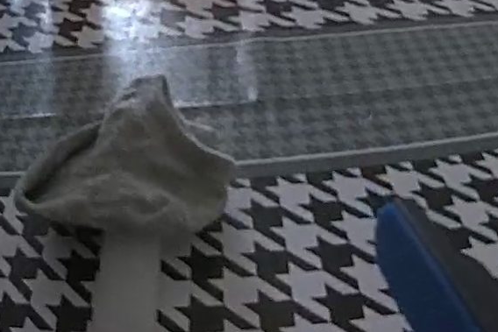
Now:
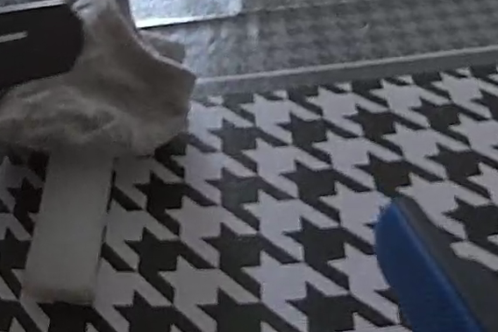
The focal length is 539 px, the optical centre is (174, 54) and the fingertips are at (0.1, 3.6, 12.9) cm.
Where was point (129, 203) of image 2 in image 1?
[175, 273]
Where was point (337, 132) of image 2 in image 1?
[351, 212]
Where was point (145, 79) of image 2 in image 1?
[193, 167]
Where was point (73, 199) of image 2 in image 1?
[127, 270]
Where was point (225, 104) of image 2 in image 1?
[252, 186]
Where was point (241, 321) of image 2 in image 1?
out of view
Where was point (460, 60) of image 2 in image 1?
[452, 147]
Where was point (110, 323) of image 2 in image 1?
out of view
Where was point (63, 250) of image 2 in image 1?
[121, 315]
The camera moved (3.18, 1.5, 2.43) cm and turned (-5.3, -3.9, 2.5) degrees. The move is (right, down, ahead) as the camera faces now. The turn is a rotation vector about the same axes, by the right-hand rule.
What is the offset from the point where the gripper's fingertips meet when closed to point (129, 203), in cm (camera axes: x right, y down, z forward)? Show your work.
In image 1: (175, 273)
Lens distortion: significant, but it mostly cancels in the depth
Corrected for the turn = (175, 273) rotated by (5.3, 3.9, -2.5) degrees = (219, 216)
Shift in x = 219 - 129 = 90 px
Pixels from centre = 219 - 174 = 45 px
Depth = (focal length * move right - pixels from centre * move ahead) / shift = (539 * 3.18 - 45 * 2.43) / 90 = (1714.02 - 109.35) / 90 = 1604.67 / 90 = 17.8 cm
Right of the camera ~ -1.5 cm
Down from the camera ~ 5.1 cm
From the fingertips = (right, down, depth) - fingertips = (-1.5, 5.1, 17.8) - (0.1, 3.6, 12.9) = (-1.6, 1.5, 4.9) cm
Between the fingers? no
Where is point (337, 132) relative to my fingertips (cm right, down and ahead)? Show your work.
In image 1: (351, 212)
Lens distortion: too large to triangulate
Depth by eye ~ 17.9 cm
Right of the camera ~ 5.6 cm
Down from the camera ~ 2.7 cm
From the fingertips = (right, down, depth) - fingertips = (5.6, 2.7, 17.9) - (0.1, 3.6, 12.9) = (5.5, -0.9, 5.0) cm
Between the fingers? no
